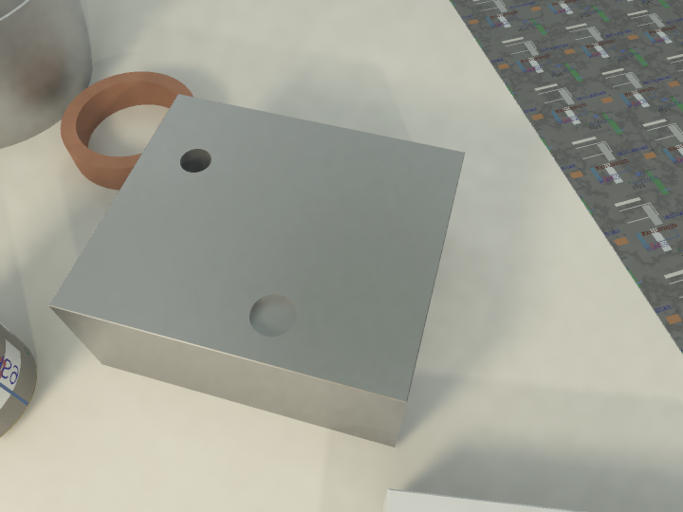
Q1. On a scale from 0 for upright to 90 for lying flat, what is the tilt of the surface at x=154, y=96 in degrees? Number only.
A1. 0

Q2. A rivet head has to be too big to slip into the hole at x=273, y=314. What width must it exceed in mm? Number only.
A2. 23

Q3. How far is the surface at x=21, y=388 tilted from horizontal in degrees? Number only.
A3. 90

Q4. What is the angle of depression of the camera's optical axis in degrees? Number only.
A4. 58

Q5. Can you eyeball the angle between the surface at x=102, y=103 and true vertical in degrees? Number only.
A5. 0

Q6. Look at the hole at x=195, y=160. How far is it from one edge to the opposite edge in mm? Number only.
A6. 18

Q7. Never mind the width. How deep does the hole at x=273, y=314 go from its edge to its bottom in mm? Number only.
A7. 5

